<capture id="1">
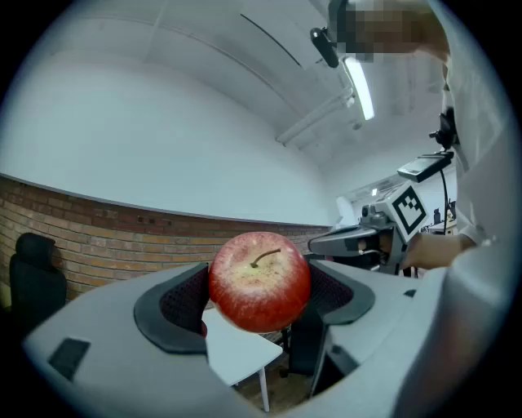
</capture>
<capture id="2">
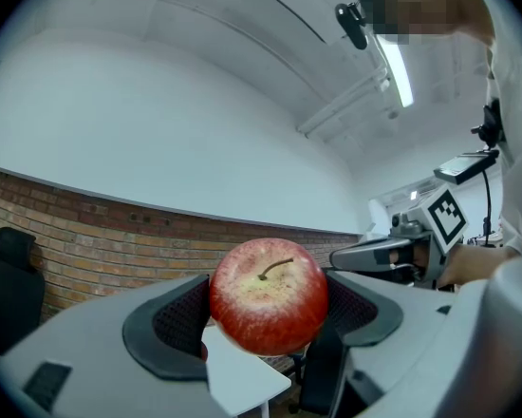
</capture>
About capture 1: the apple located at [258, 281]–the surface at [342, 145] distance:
3.54 m
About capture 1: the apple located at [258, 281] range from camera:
0.06 m
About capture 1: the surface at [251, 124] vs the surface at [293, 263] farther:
the surface at [251, 124]
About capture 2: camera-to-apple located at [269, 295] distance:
0.06 m
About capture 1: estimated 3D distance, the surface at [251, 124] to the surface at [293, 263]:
1.81 m
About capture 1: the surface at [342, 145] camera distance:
2.51 m
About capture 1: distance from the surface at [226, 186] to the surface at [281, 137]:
1.44 m
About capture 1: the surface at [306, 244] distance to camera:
1.80 m
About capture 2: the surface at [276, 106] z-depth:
1.65 m
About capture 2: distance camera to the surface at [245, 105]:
1.26 m
